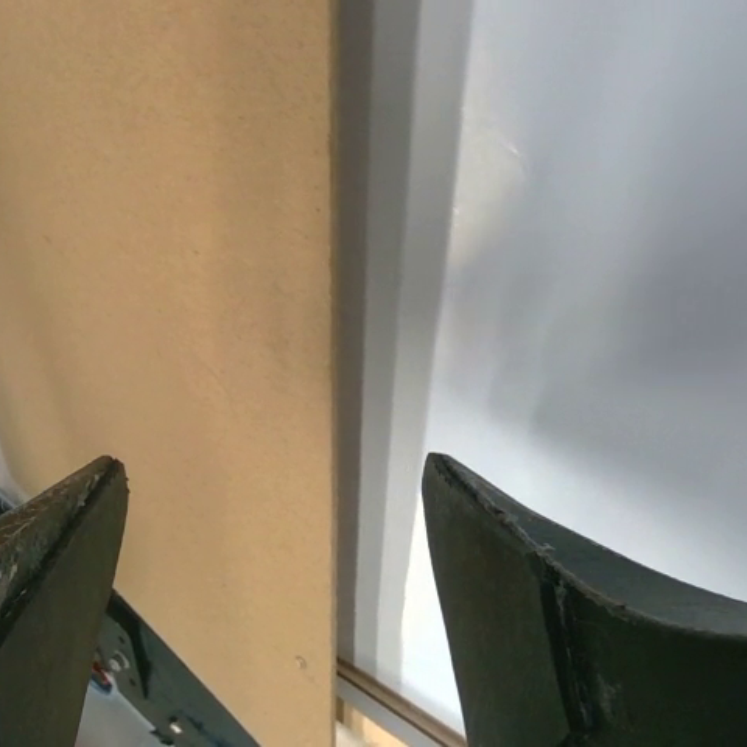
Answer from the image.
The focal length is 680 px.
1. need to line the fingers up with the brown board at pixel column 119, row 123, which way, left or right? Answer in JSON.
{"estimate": "left"}
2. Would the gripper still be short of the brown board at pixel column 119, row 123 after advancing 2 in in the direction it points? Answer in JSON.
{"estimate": true}
